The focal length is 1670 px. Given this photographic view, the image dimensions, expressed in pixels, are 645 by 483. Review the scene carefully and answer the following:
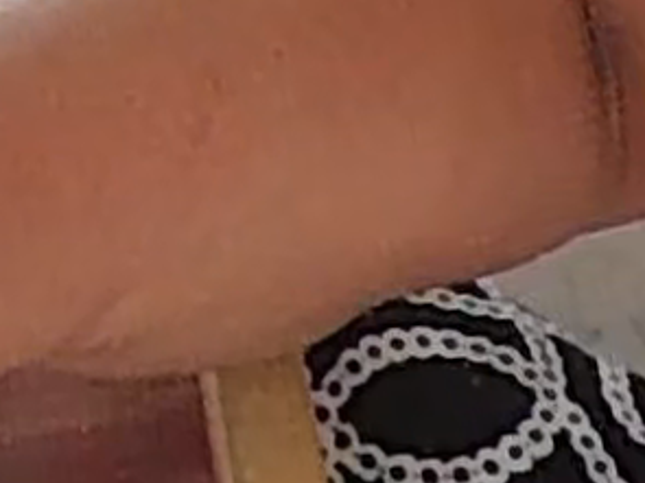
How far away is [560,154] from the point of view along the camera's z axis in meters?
0.299

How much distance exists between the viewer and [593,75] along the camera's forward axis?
0.982 ft

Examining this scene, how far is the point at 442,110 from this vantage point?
28.8 cm

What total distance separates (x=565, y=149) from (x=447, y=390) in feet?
0.417

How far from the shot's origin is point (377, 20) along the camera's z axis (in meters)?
0.290

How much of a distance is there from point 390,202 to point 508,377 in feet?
0.502

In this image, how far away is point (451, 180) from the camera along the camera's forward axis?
286mm

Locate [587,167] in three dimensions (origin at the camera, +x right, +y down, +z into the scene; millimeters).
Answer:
(47, -13, 303)

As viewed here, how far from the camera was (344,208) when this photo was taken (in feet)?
0.896

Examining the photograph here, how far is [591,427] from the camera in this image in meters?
0.425

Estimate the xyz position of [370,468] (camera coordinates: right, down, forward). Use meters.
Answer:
(0.011, 0.054, 0.406)

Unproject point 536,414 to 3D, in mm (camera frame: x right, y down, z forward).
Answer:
(53, 43, 421)

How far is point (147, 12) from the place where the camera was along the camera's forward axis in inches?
10.18

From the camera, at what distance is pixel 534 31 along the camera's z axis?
302mm
